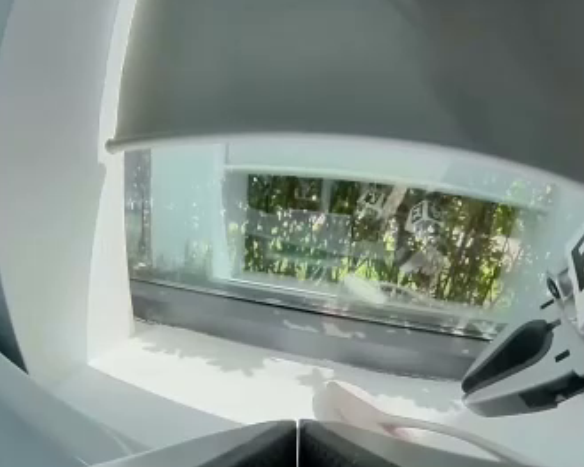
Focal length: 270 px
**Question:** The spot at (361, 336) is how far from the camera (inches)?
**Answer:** 16 inches

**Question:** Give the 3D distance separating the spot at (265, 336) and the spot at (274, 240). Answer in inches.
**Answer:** 15 inches

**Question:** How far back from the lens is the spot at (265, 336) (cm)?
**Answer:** 42 centimetres

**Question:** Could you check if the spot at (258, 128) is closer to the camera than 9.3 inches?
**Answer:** No

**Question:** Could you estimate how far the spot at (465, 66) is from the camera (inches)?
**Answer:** 9 inches

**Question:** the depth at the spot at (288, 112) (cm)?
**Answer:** 29 centimetres

